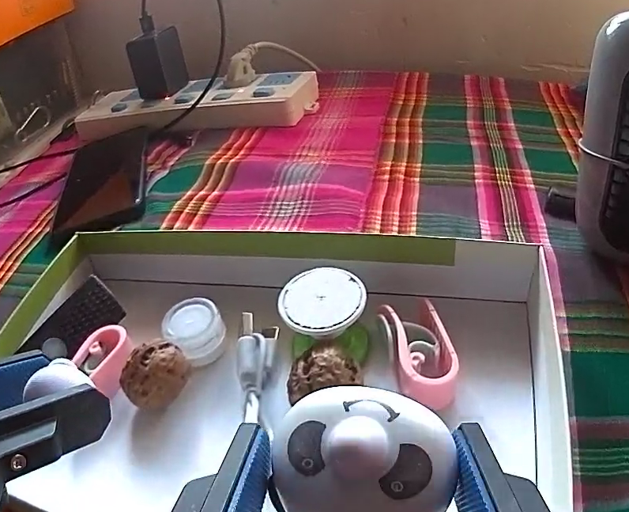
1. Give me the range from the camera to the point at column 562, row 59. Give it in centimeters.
44.8 cm.
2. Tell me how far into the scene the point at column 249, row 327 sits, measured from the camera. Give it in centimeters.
19.9 cm.
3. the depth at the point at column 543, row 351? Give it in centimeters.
16.6 cm.
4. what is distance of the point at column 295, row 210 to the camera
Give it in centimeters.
29.6 cm.
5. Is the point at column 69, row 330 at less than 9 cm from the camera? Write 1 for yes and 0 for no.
0
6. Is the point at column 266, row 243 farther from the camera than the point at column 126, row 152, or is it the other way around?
The point at column 126, row 152.
